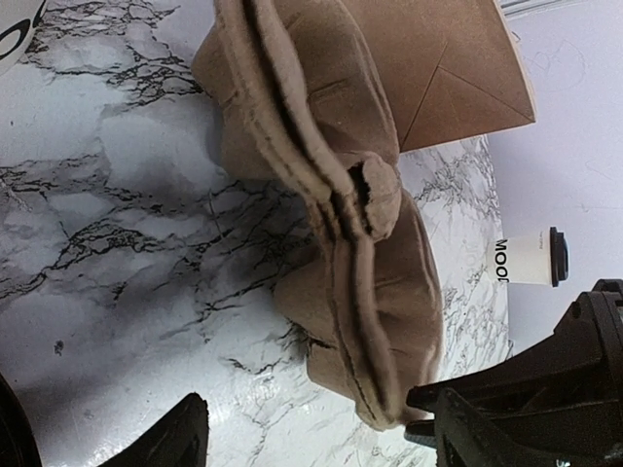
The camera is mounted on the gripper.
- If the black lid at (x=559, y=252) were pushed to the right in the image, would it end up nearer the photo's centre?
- no
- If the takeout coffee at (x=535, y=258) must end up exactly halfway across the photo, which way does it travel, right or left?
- left
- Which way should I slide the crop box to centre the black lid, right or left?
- right
